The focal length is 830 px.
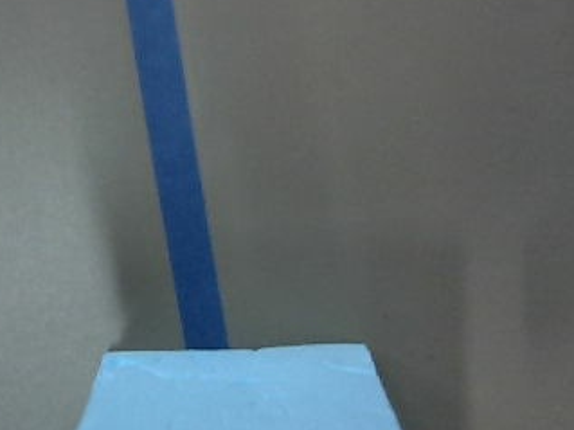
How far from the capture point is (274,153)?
183 mm

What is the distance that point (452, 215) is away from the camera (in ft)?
0.62

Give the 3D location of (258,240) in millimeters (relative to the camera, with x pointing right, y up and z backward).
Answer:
(-7, -6, -187)

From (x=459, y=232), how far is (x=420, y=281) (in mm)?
14

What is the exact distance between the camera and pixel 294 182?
7.29 inches

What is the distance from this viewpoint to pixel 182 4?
17.5 centimetres

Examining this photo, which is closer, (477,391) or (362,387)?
(362,387)

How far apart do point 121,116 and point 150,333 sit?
0.166ft

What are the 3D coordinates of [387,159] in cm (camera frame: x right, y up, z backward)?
(2.2, 1.2, -18.5)

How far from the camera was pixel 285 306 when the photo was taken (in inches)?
7.53

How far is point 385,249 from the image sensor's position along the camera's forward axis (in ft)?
0.62

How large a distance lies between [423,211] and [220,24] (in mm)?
61

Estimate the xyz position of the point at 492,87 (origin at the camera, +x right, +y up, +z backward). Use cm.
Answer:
(4.3, 2.7, -18.3)

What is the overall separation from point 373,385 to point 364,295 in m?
0.03

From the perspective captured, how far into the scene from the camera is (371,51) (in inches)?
7.08

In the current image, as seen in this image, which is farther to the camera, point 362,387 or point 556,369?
point 556,369

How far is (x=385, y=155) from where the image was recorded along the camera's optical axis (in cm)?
18.5

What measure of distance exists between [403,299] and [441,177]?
29 millimetres

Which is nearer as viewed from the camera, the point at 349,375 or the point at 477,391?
the point at 349,375

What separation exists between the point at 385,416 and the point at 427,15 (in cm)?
8.3

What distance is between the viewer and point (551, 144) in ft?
0.61
